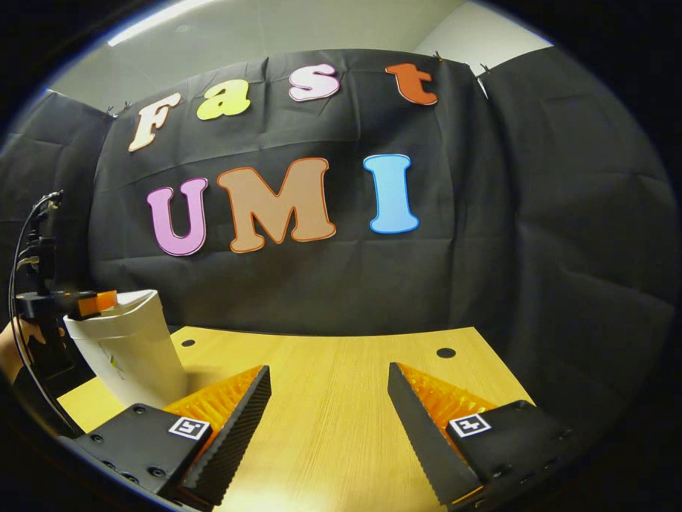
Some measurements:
Q1. Distance from camera: which is greater, point (327, 146) or the bin? Reply in plain English.
A1. The farther one is point (327, 146).

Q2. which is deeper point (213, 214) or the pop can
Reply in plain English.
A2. I'd need a view that shows the pop can, and this one doesn't.

